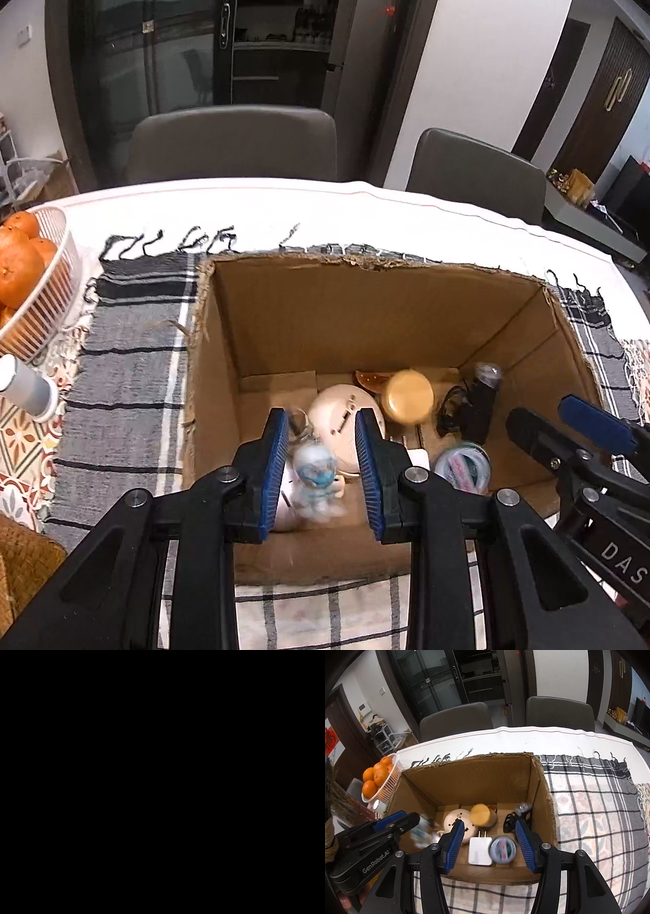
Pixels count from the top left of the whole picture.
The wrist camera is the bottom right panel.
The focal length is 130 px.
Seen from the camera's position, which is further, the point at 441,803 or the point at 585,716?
the point at 585,716

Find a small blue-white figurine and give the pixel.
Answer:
(421,832)

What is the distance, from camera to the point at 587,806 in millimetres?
238

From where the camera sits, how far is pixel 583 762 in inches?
12.12

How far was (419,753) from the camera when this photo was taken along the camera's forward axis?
1.642 ft

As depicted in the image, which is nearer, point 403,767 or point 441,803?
point 441,803

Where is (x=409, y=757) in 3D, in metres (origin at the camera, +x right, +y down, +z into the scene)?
(-0.395, -0.161, 0.512)

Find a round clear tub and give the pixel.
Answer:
(502, 850)

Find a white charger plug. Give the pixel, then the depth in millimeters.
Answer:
(479,850), 214 millimeters

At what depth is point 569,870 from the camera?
6.0 centimetres

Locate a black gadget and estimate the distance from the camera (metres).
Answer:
(511, 822), 0.219 metres

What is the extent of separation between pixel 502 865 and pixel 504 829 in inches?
2.88

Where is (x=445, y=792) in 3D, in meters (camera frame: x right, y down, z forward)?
(-0.092, 0.005, 0.249)

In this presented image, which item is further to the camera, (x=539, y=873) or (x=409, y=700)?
(x=409, y=700)

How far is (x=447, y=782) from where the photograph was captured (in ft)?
0.712

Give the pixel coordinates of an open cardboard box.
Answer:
[467, 780]

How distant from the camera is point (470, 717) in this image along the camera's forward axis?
1.554 feet

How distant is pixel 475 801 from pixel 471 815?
54 mm

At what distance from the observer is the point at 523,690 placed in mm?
1038

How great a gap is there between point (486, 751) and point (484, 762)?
25.1 cm

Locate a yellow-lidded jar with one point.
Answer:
(482, 815)

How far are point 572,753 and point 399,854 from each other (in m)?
0.469

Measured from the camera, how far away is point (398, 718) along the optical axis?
1123 millimetres
